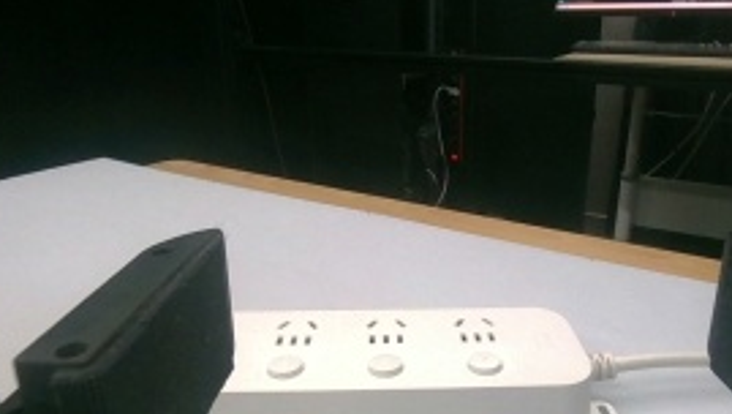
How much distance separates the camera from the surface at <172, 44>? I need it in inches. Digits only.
61.3
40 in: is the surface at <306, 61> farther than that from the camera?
Yes
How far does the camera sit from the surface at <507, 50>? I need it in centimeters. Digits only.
201.0
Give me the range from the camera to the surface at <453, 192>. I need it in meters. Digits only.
2.237
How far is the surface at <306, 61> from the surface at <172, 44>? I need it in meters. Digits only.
0.412
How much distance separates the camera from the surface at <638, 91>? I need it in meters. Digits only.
1.519
